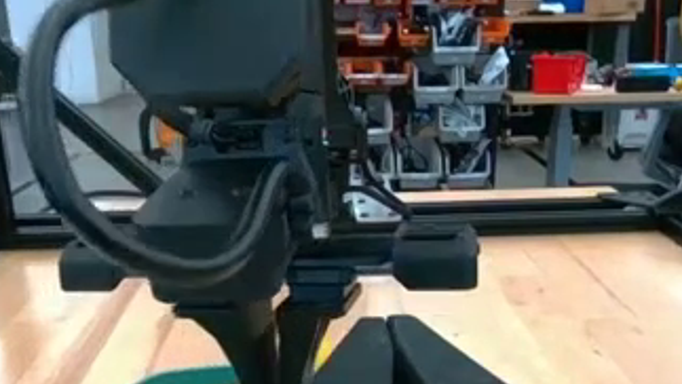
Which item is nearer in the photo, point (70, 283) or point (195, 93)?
point (195, 93)

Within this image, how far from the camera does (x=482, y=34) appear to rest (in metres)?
2.14

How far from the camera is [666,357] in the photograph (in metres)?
0.48

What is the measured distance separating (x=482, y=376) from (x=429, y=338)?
1.4cm

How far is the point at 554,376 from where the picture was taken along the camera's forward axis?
0.46 metres

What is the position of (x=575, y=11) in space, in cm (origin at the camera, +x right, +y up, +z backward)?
(120.6, 92.8, -361.6)

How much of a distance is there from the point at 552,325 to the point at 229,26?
16.01 inches

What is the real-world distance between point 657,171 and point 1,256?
2693mm

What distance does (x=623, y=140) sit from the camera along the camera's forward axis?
3.64m

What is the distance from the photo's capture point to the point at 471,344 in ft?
1.64

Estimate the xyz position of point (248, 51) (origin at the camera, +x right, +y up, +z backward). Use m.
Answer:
(-0.028, 0.041, -0.203)

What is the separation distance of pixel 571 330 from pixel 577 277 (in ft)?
0.34

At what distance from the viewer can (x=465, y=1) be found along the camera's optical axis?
2117 millimetres

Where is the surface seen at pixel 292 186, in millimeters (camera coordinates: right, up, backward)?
(-17, 2, -242)

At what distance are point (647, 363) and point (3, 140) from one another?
63.3cm

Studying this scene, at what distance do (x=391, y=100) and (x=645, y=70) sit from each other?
86.3 cm

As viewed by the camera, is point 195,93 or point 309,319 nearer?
point 195,93

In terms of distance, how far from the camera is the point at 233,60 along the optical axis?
7.99 inches

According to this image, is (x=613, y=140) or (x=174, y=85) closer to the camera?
(x=174, y=85)

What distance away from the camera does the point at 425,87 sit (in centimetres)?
214.5

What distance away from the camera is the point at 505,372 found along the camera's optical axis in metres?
0.46

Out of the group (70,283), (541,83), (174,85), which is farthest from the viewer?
(541,83)

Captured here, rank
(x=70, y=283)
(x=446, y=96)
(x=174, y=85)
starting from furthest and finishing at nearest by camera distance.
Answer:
(x=446, y=96) → (x=70, y=283) → (x=174, y=85)
